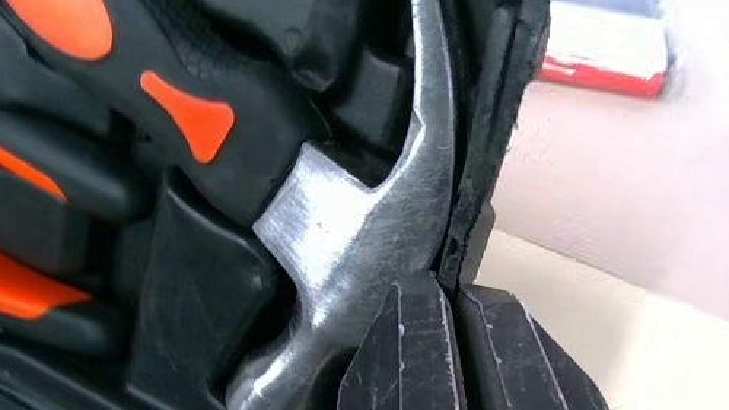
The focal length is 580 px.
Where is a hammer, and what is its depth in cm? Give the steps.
Pixel: (355, 238)
Edges: (294, 164), (438, 246)
Size in pixels = √((438 − 294)² + (246 − 164)²) = 166 px
True size ≈ 3.0 cm
Distance = focal length × true size ÷ size in pixels = 580 × 3.0 ÷ 166 = 10.5 cm
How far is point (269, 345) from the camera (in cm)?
12.6
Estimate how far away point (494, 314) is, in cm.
8.8
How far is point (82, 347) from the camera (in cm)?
14.3
